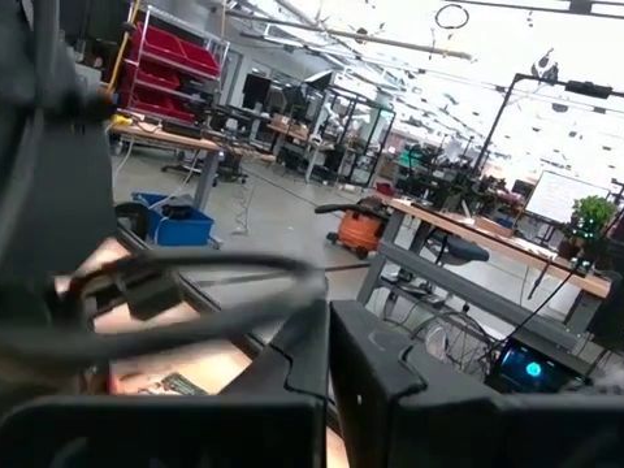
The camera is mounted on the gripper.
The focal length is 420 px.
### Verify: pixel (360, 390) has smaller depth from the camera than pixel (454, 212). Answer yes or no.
yes

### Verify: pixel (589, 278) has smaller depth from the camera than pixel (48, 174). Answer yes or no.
no

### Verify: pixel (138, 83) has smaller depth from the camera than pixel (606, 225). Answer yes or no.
no

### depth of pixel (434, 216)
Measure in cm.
255 cm

